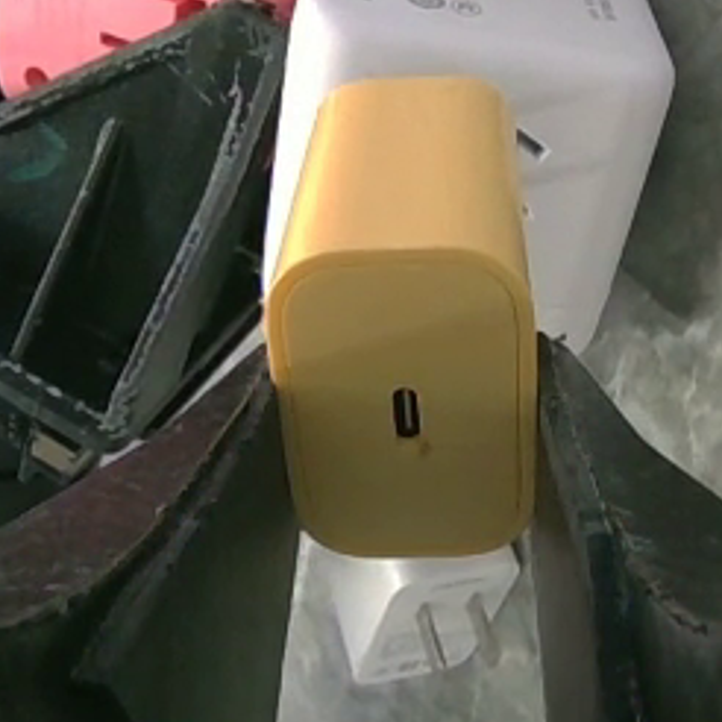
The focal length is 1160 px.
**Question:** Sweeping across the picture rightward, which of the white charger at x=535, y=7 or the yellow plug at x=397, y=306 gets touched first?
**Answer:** the yellow plug

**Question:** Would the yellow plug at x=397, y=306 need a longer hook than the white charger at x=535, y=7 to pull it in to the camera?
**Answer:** no

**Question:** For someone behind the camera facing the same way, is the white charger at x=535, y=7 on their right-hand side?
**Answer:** yes

